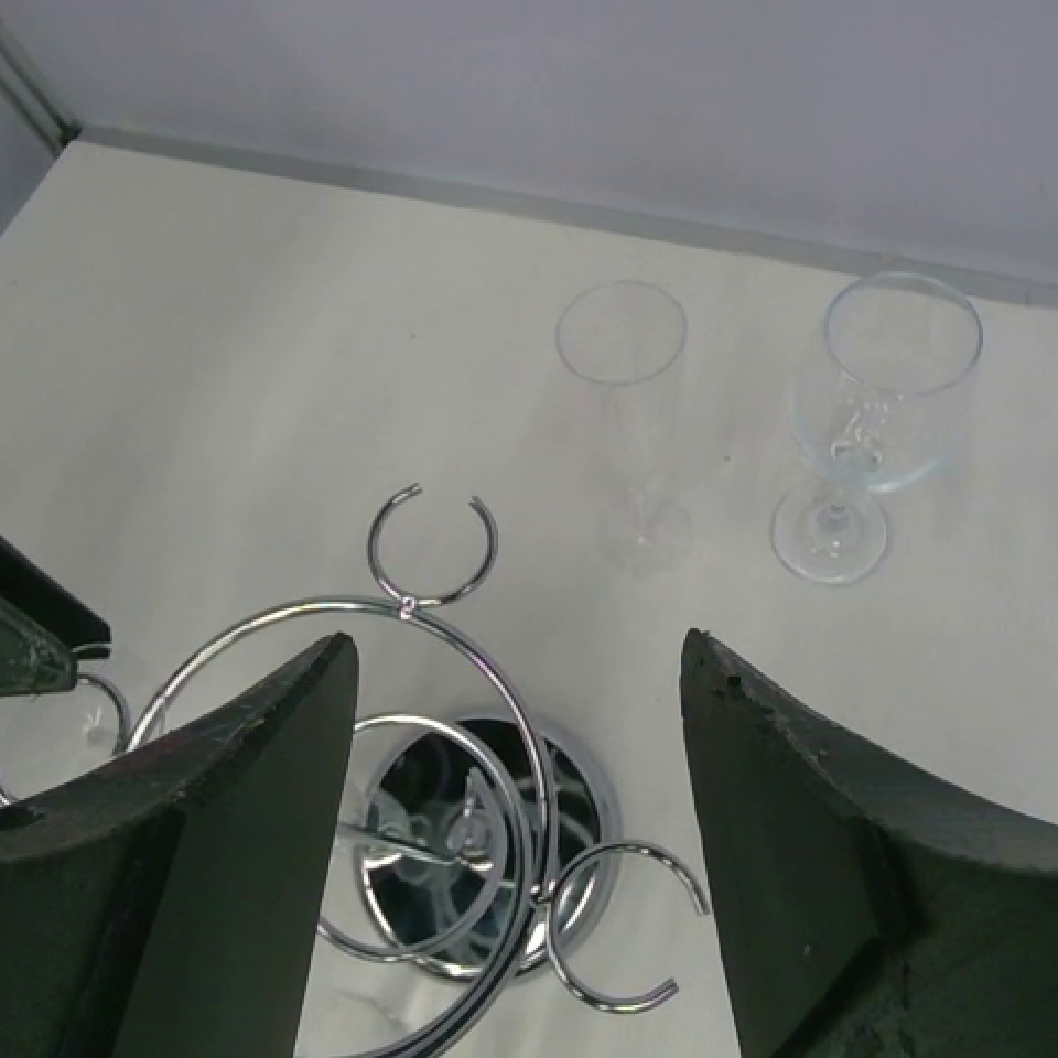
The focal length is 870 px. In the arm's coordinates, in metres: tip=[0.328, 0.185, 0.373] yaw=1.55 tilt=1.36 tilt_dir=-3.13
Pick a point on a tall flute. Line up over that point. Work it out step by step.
Tall flute: pixel (622, 419)
Spot straight below the gripper: (626, 880)
Offset right in the image ≈ 0.015 m
Offset up in the image ≈ 0.173 m
Image right, in the arm's axes = (cos(yaw), sin(yaw)) = (cos(1.55), sin(1.55)) = (0.021, 1.000)
Image up, in the arm's axes = (-sin(yaw), cos(yaw)) = (-1.000, 0.021)
Move = offset right × image right + offset up × image up = 0.015 × (0.021, 1.000) + 0.173 × (-1.000, 0.021) = (-0.173, 0.019) m
Target = tip + move = (0.328, 0.185) + (-0.173, 0.019) = (0.155, 0.204) m
Length of the move = √((-0.173)² + 0.019²) = 0.174 m
Lined up before the move (within 0.02 m)? 0.174 ≥ 0.02, so no
